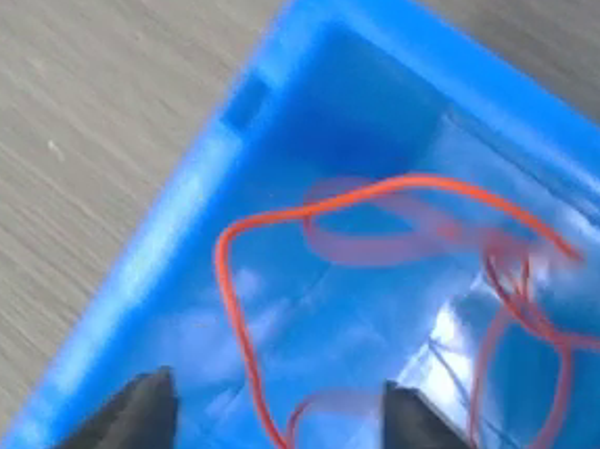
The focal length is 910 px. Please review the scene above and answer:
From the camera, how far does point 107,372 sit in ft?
0.701

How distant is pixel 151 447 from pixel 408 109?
16.9 centimetres

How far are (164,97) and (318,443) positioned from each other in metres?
0.135

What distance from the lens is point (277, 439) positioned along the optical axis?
0.305 m

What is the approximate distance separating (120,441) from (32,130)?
26.1cm

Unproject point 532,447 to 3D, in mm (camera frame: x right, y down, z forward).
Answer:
(72, 69, 275)

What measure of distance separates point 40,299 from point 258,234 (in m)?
0.144

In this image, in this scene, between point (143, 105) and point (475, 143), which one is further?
point (143, 105)

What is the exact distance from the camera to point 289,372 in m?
0.305

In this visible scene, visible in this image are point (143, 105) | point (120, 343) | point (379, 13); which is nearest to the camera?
point (379, 13)

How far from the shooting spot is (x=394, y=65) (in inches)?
7.47

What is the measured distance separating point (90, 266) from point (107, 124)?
0.053 metres

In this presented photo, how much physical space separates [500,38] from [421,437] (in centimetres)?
19.8

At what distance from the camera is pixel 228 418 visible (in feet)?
1.021

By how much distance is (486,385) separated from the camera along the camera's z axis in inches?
11.08

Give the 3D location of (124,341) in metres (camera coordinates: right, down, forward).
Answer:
(-0.041, 0.028, 0.209)

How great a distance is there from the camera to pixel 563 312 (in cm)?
27.3

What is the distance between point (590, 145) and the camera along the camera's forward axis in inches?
6.56

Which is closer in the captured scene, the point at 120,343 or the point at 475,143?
the point at 120,343

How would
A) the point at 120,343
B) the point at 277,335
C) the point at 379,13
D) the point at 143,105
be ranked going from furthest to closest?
the point at 143,105, the point at 277,335, the point at 120,343, the point at 379,13

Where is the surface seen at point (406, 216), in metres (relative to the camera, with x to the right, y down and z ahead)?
(0.034, -0.002, 0.292)

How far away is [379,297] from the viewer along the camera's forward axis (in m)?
0.295

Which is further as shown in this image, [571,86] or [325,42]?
[571,86]
